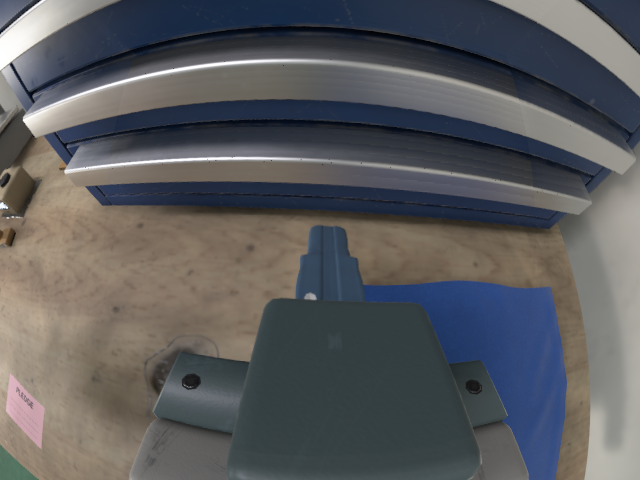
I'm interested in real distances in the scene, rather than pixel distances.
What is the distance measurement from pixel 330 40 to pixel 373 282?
0.652 ft

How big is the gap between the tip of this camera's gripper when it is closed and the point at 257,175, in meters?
0.07

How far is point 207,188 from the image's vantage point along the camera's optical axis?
0.25 metres

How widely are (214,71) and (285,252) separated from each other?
0.18 metres

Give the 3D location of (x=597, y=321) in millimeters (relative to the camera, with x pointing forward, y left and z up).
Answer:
(260, -438, -129)

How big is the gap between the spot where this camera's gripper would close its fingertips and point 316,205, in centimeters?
11.0

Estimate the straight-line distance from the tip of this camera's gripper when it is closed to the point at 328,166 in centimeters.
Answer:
4.7

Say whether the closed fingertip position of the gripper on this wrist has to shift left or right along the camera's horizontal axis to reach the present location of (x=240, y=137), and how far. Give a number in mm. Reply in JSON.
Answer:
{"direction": "left", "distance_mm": 60}

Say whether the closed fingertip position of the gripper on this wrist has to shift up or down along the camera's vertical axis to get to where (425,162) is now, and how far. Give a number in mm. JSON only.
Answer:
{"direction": "up", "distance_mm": 52}

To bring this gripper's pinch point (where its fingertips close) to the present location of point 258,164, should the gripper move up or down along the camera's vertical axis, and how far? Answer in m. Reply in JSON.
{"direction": "up", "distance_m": 0.049}

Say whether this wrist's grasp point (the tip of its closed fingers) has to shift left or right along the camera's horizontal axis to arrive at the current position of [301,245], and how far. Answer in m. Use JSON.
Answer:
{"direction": "left", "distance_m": 0.022}

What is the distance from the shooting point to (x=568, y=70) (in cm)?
10.5

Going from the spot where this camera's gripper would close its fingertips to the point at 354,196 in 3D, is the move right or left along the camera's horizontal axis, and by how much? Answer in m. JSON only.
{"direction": "right", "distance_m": 0.028}

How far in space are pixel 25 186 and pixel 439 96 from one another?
592 mm

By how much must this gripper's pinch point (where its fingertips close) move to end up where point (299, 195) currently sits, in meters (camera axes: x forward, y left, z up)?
(0.094, 0.024, 0.042)

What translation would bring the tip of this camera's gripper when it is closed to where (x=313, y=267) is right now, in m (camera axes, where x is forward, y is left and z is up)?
(-0.049, 0.007, -0.013)

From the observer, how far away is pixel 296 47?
11.5cm

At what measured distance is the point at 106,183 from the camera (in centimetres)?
18.6

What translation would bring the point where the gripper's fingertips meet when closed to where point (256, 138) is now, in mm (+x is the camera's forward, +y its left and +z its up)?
(10, 48, 69)

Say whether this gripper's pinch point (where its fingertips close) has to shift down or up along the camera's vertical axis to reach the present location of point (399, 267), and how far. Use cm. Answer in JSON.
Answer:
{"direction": "down", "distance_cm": 2.8}
